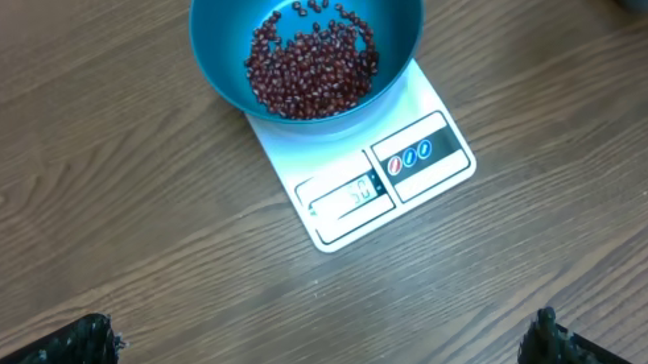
| camera range to the spot at (499, 305) | 0.348 m. |
| the blue bowl seen at (218, 16) range from camera | 0.340 m. |
| camera depth of the beans seen at (312, 62) | 0.359 m. |
| the white scale seen at (421, 154) depth from viewpoint | 0.361 m. |
| distance from camera to the spot at (213, 106) | 0.407 m. |
| the spot at (364, 65) ↔ the blue bowl seen at (218, 16) distance | 0.123 m. |
| camera-to-spot at (525, 197) distance | 0.365 m. |
